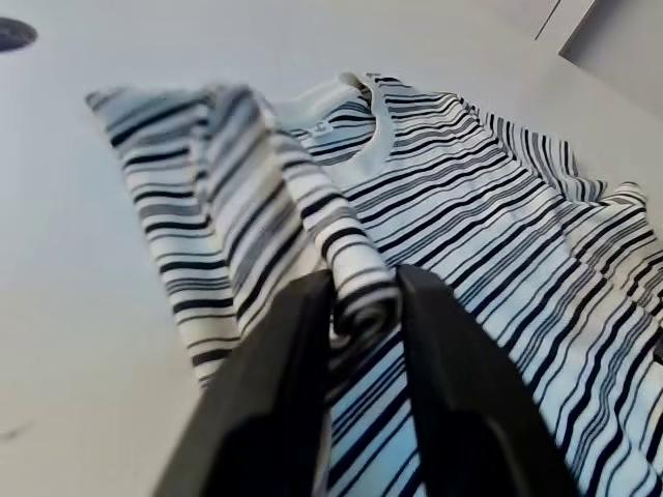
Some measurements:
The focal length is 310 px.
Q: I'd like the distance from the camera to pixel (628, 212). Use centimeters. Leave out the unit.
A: 25.0
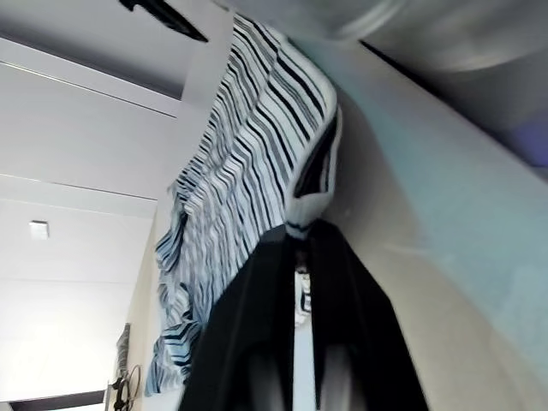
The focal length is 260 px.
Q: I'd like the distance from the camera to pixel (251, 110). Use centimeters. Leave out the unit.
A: 23.7
